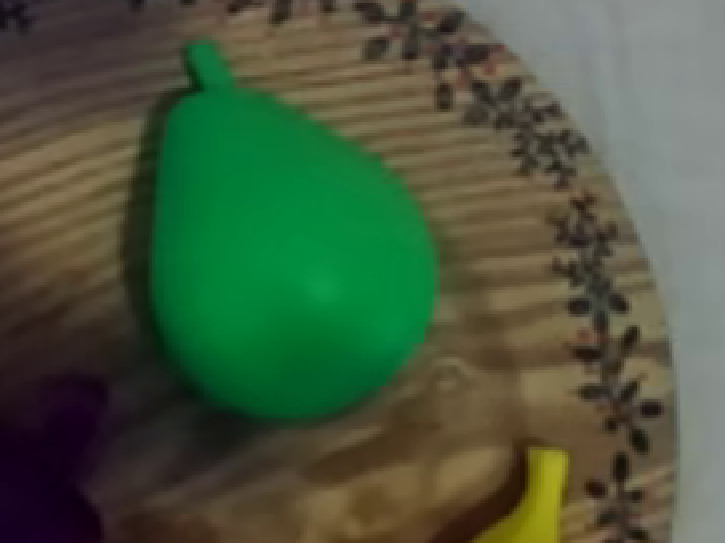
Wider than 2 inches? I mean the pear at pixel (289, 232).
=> yes
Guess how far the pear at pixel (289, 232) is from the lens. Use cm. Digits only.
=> 23.1
